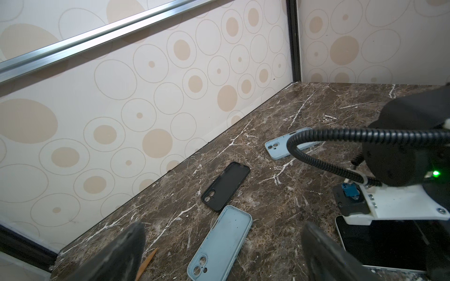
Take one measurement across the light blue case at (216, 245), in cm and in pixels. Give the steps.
Real size ≈ 7.7 cm
Edges: (204, 239), (237, 255)
Size in pixels = √((237 − 204)² + (255 − 239)²) = 37 px
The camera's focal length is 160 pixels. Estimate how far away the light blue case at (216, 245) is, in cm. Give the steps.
Distance = focal length × real size ÷ size in pixels = 160 × 7.7 ÷ 37 = 33.3 cm
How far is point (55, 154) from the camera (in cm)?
43.4
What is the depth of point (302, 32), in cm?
73.8
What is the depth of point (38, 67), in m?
0.35
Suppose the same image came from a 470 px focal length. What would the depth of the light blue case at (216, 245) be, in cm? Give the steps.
Distance = focal length × real size ÷ size in pixels = 470 × 7.7 ÷ 37 = 97.8 cm
